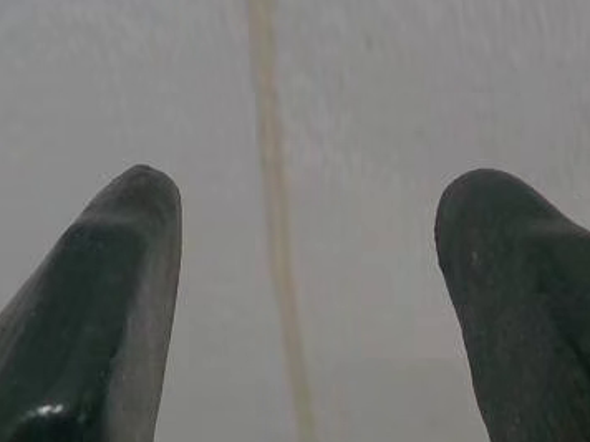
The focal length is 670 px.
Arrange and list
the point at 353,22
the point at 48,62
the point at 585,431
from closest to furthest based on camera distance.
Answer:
the point at 585,431 < the point at 353,22 < the point at 48,62

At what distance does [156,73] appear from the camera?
0.193 metres

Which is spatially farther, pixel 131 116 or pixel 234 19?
pixel 131 116

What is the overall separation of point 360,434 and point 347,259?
9.2cm

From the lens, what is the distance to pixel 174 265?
93 mm

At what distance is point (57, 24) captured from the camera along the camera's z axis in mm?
190

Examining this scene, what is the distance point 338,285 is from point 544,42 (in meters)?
0.103

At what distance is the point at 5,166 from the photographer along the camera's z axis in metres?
0.229

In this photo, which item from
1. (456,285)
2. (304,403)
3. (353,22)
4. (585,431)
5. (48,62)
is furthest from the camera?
(304,403)

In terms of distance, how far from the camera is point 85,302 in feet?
0.214

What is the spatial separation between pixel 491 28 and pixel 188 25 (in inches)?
3.16

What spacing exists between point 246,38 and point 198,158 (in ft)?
0.147

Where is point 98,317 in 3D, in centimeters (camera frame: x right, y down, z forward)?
(-1.9, 0.9, 6.4)

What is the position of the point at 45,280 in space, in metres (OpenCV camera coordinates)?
(-0.026, 0.006, 0.068)

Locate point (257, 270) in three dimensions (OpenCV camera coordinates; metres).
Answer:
(-0.013, 0.017, 0.232)

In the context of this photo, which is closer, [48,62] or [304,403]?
[48,62]

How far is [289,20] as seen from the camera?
0.174m

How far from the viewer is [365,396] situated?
260mm

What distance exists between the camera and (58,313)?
6.4 centimetres

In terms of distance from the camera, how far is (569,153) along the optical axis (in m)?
0.180

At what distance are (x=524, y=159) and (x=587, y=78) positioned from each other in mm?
27

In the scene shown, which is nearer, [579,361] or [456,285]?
[579,361]

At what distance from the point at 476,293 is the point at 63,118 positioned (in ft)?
0.528
